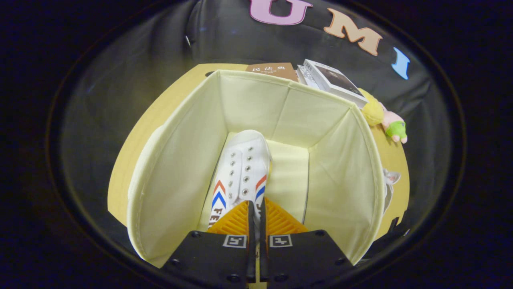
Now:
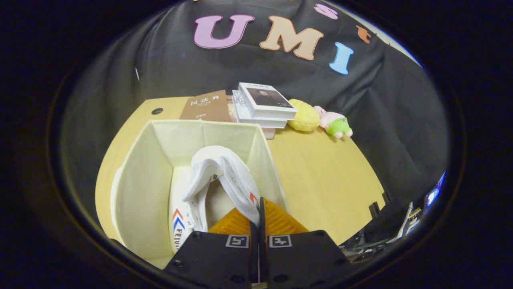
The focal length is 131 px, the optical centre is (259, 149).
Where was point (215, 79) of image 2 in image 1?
[276, 54]
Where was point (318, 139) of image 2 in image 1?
[377, 137]
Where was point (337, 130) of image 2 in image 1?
[395, 133]
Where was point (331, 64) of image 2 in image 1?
[393, 65]
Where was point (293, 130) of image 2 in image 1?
hidden
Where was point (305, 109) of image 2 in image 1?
[373, 102]
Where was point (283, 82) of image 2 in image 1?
[348, 69]
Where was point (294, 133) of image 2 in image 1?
hidden
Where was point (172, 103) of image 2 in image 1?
[228, 69]
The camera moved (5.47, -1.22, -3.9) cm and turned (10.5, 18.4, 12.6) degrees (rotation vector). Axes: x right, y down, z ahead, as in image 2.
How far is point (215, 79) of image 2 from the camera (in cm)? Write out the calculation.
In image 1: (276, 54)
Lens distortion: too large to triangulate
Estimated depth ≈ 63.1 cm
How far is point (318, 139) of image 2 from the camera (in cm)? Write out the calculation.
In image 1: (377, 137)
Lens distortion: too large to triangulate
Estimated depth ≈ 52.9 cm
